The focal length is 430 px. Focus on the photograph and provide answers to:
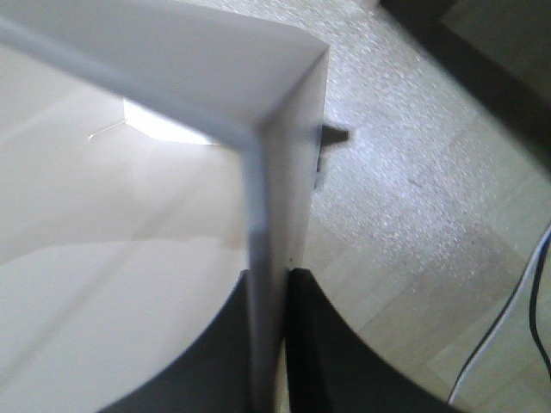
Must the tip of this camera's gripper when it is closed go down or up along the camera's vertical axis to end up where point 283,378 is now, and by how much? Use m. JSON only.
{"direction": "down", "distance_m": 0.031}

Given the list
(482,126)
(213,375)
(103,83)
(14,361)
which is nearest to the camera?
(213,375)

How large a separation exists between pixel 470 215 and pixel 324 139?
0.905 ft

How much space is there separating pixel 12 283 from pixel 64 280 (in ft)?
0.097

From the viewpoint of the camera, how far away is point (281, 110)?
0.357ft

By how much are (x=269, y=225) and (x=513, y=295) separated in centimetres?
77.6

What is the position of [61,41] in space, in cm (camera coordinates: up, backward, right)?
(3.9, -11.2, -5.6)

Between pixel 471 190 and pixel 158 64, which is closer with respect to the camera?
pixel 158 64

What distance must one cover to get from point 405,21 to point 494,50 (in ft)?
0.478

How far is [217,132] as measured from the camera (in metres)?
0.087

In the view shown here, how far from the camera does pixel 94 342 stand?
0.830 ft

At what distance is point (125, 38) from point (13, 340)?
198 millimetres

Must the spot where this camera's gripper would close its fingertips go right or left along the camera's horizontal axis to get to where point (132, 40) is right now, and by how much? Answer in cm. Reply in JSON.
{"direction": "left", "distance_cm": 4.5}

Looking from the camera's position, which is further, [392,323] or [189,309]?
[392,323]

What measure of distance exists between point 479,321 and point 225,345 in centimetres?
78.7

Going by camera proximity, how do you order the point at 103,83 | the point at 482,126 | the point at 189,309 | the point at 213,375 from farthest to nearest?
the point at 482,126 > the point at 189,309 > the point at 103,83 > the point at 213,375

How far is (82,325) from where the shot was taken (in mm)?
261

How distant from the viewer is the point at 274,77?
0.136 meters

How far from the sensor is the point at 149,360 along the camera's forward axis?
24.6 centimetres

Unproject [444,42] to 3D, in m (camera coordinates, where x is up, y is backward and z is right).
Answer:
(0.236, -0.678, 0.263)

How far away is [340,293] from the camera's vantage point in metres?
0.774

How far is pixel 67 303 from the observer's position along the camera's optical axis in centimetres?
27.2

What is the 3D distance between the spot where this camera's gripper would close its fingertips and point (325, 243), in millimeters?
646

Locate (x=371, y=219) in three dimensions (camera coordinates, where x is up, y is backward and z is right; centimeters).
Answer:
(-4.8, -73.8, 16.3)

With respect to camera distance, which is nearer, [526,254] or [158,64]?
[158,64]

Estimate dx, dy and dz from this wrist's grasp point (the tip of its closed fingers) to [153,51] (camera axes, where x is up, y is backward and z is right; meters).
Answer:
(0.074, -0.013, -0.038)

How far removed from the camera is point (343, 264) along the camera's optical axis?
76.2cm
